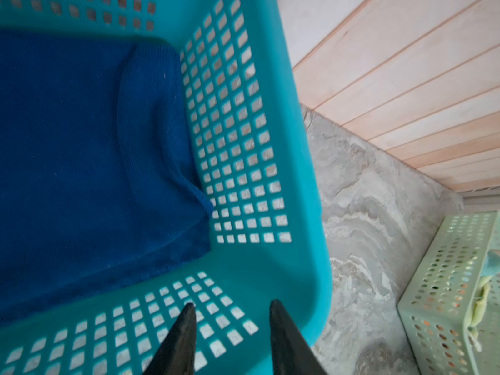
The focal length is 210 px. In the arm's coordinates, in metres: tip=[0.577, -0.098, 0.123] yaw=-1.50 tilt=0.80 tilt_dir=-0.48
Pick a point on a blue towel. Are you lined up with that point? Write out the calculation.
Blue towel: at (36, 146)
Where the gripper would land if lowered straight down: (180, 281)
Error right in the image ≈ -0.100 m
Error up in the image ≈ 0.088 m
Image right, in the arm's axes = (cos(yaw), sin(yaw)) = (cos(-1.50), sin(-1.50)) = (0.071, -0.997)
Image up, in the arm's axes = (-sin(yaw), cos(yaw)) = (0.997, 0.071)
Move = error right · image right + error up · image up = -0.100 · (0.071, -0.997) + 0.088 · (0.997, 0.071) = (0.081, 0.106) m
Goal = tip + move = (0.577, -0.098) + (0.081, 0.106) = (0.658, 0.008) m
Distance to move = √(0.081² + 0.106²) = 0.133 m
Lined up (within 0.02 m)? 0.133 ≥ 0.02, so no
